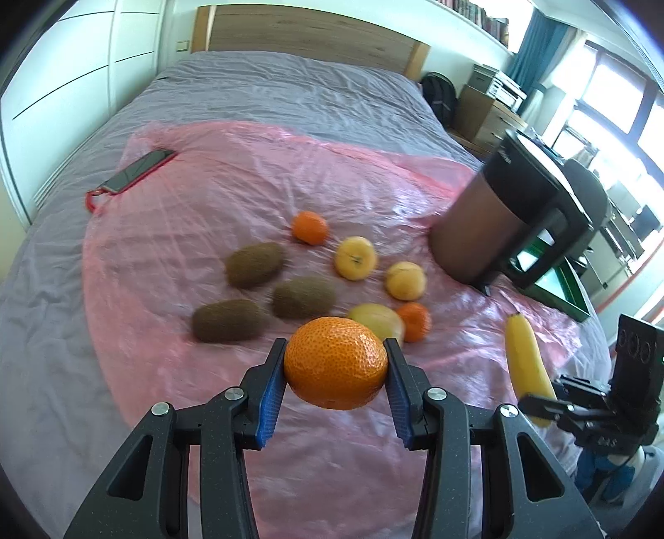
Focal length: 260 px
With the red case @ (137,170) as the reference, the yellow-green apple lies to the right in the picture.
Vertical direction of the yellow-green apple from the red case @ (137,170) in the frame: down
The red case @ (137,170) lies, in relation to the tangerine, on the left side of it in the image.
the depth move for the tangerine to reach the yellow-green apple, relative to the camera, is farther
